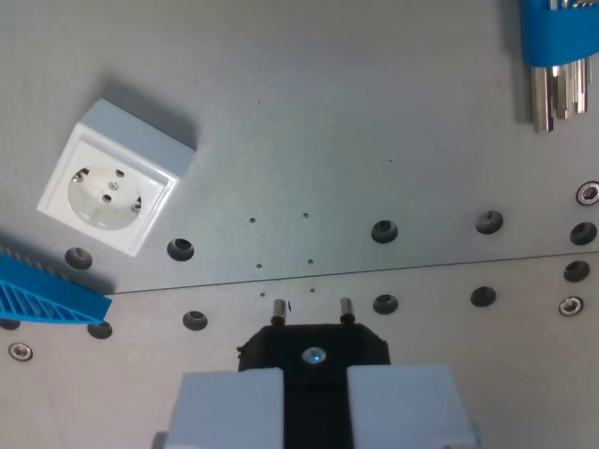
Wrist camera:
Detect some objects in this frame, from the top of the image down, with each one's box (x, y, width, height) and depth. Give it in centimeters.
blue plastic part: [520, 0, 79, 67], 31.1 cm
blue hex key holder: [520, 0, 79, 134], 31.0 cm
white power socket: [37, 100, 157, 155], 32.7 cm
blue plastic part: [0, 255, 111, 70], 36.5 cm

